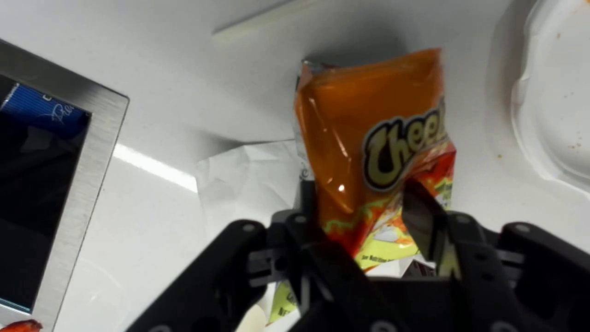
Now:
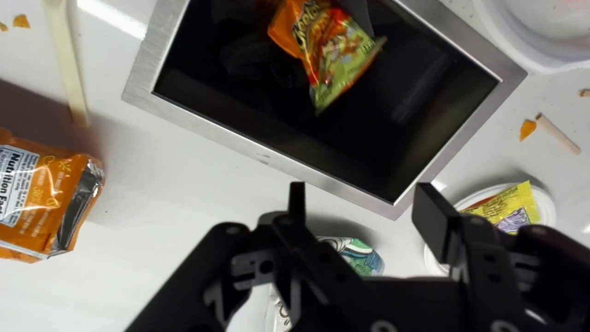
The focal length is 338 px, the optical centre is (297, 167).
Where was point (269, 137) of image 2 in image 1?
out of view
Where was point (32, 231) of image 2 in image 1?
out of view
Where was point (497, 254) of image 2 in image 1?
on the gripper
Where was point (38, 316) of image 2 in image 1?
out of view
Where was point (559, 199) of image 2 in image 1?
out of view
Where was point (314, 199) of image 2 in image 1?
out of view
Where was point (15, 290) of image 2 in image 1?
out of view
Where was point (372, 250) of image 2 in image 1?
out of view
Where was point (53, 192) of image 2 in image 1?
out of view
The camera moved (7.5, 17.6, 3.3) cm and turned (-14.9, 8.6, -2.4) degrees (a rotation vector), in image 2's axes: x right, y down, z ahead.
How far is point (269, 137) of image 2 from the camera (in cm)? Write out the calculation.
Same point in image 1: out of view, so can't triangulate
Depth by eye ≈ 30.4 cm
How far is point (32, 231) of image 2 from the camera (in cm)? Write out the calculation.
Same point in image 1: out of view, so can't triangulate
Depth by eye ≈ 22.5 cm
